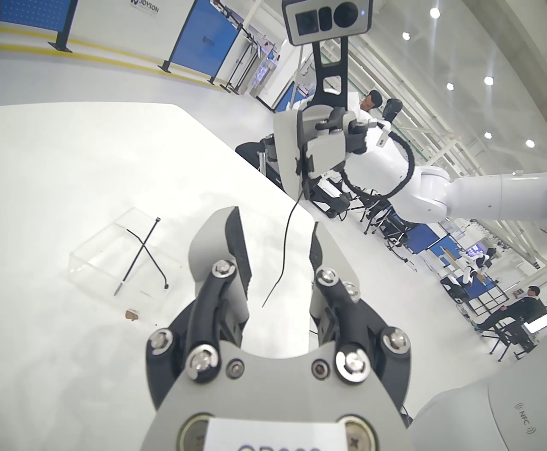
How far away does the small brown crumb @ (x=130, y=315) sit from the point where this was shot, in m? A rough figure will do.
roughly 0.21 m
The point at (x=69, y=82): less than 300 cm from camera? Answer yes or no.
yes
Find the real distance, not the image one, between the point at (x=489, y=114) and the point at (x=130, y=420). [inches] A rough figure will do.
roughly 235 in
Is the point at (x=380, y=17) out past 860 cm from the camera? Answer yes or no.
no
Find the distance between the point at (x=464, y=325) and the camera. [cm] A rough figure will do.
roughly 320 cm
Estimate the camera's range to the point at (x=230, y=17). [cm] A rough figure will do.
roughly 298 cm
